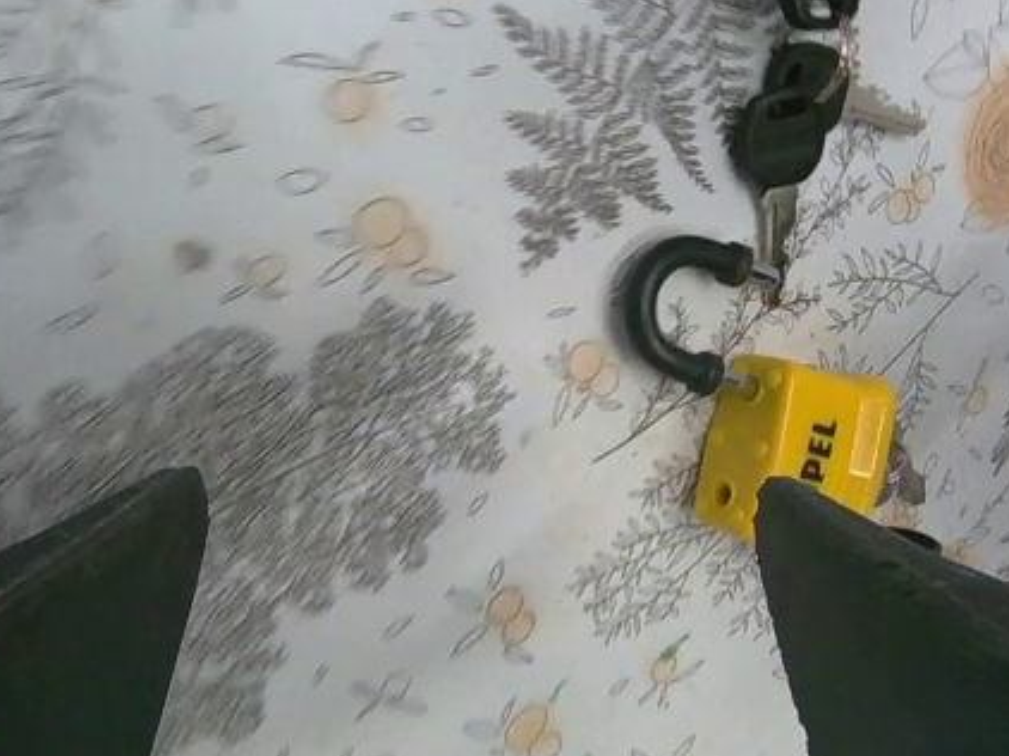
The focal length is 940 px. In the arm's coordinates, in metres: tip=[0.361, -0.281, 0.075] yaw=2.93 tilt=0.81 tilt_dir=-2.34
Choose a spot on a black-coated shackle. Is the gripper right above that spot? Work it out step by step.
Black-coated shackle: at (730, 264)
Going straight down, the gripper lands at: (357, 421)
Error right in the image ≈ 0.090 m
Error up in the image ≈ 0.030 m
Image right, in the arm's axes = (cos(yaw), sin(yaw)) = (cos(2.93), sin(2.93)) = (-0.978, 0.210)
Image up, in the arm's axes = (-sin(yaw), cos(yaw)) = (-0.210, -0.978)
Move = error right × image right + error up × image up = 0.090 × (-0.978, 0.210) + 0.030 × (-0.210, -0.978) = (-0.094, -0.010) m
New position = tip + move = (0.361, -0.281) + (-0.094, -0.010) = (0.267, -0.291) m
Distance to move = √((-0.094)² + (-0.010)²) = 0.095 m
Lined up (within 0.02 m)? 0.095 ≥ 0.02, so no
